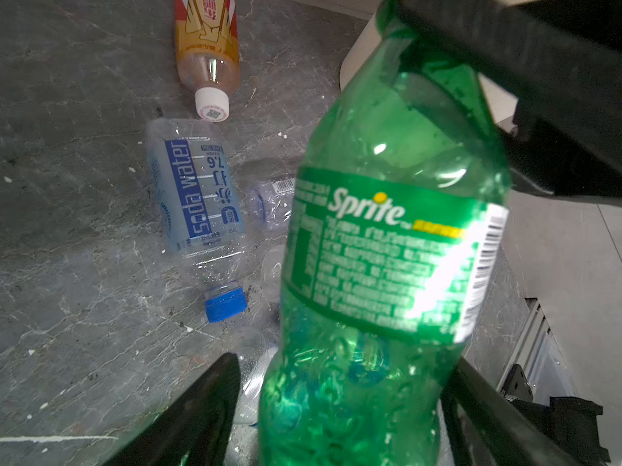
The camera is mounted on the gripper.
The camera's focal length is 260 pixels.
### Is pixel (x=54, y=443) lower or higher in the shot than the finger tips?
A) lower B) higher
A

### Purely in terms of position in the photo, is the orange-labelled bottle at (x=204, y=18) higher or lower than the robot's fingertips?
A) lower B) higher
B

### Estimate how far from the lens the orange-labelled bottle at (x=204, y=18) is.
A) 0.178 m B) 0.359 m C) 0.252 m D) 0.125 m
C

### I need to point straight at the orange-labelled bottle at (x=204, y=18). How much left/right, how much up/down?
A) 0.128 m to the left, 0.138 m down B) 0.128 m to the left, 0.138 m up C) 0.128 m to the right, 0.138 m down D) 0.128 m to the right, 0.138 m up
B

